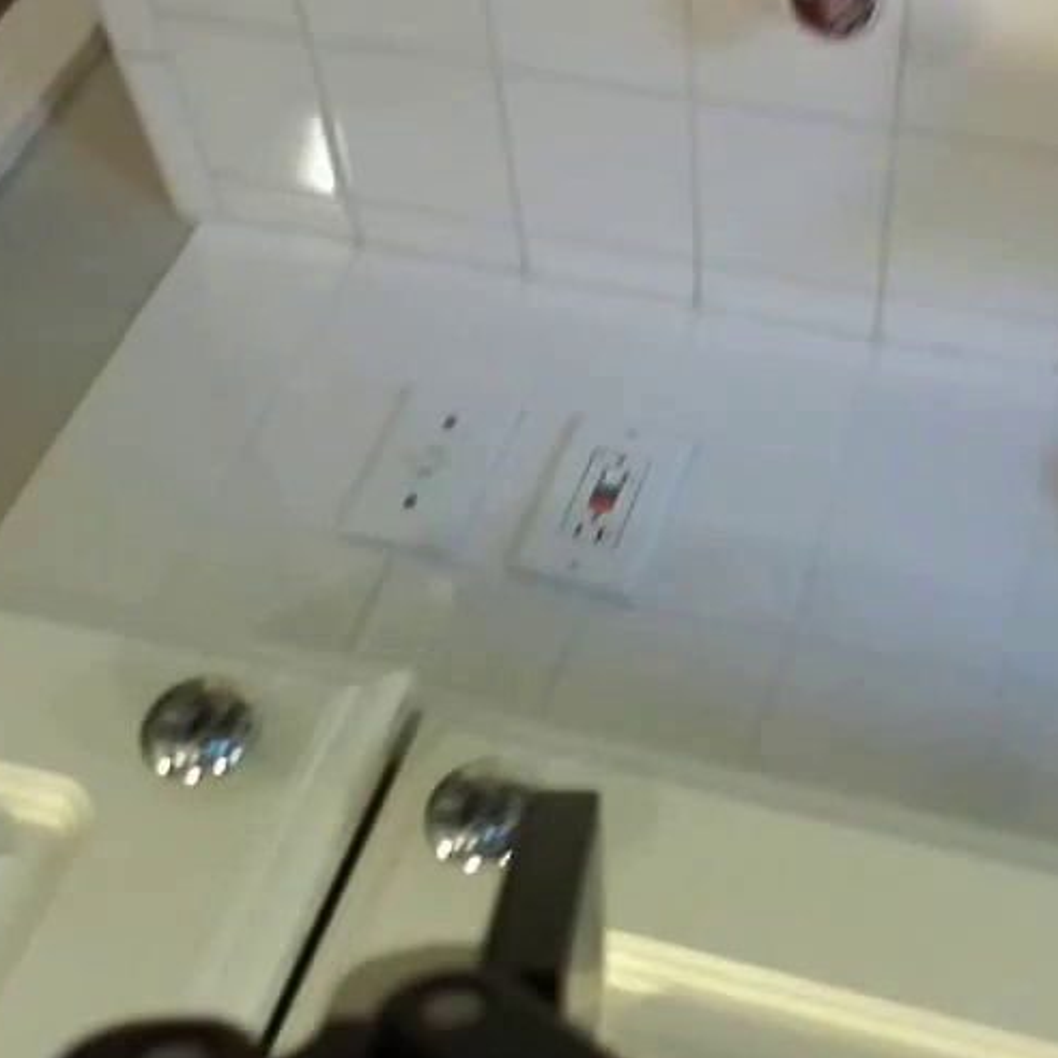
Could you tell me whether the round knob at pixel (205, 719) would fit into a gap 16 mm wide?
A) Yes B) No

B

